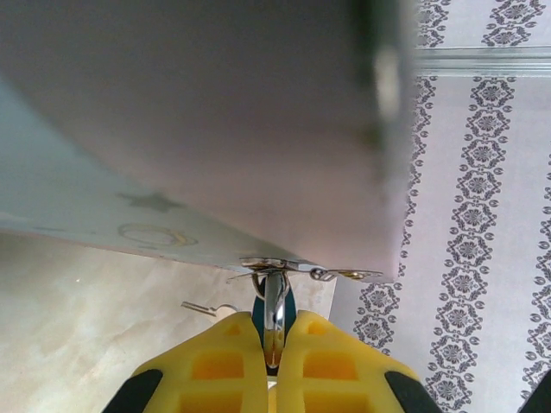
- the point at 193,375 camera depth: 64 millimeters
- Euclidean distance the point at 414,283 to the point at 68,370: 605 millimeters
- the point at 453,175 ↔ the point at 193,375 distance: 677 millimeters
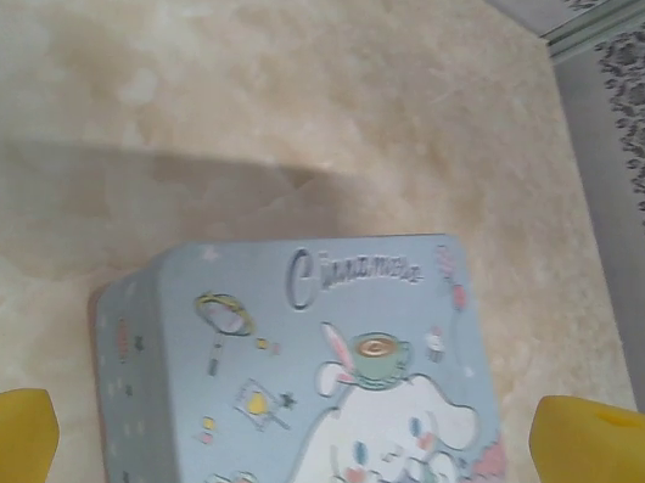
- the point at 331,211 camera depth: 309 millimeters
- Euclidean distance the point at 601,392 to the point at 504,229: 228 millimeters
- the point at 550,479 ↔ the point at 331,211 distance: 230 millimeters
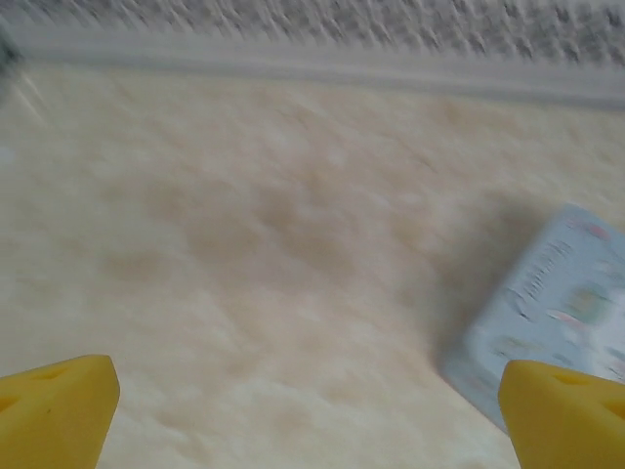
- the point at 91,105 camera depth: 461 millimeters
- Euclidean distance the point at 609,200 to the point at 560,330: 248 millimeters
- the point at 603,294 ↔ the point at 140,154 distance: 451 millimeters
